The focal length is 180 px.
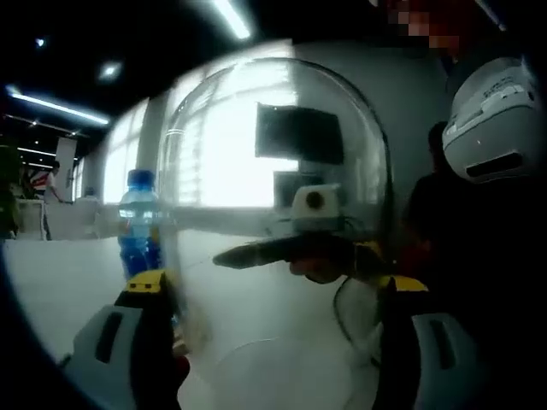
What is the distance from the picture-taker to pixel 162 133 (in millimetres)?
1932

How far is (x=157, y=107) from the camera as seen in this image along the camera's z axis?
2022mm

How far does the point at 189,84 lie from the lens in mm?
1872

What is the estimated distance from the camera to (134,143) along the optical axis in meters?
2.120

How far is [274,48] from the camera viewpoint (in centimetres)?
155.0
